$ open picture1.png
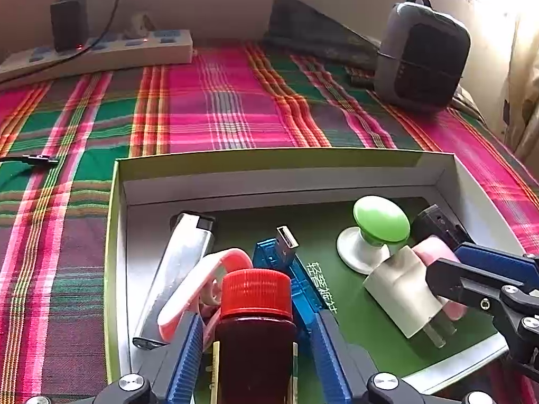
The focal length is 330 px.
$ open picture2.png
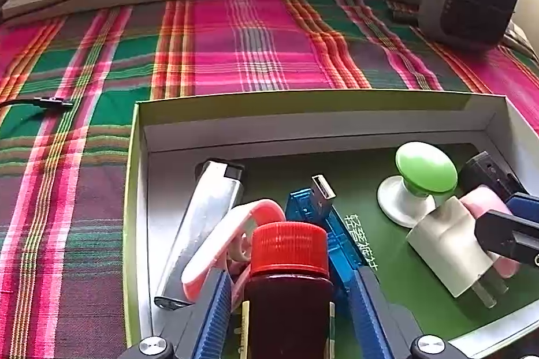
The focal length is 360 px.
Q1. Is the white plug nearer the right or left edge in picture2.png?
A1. right

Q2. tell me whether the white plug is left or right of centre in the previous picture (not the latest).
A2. right

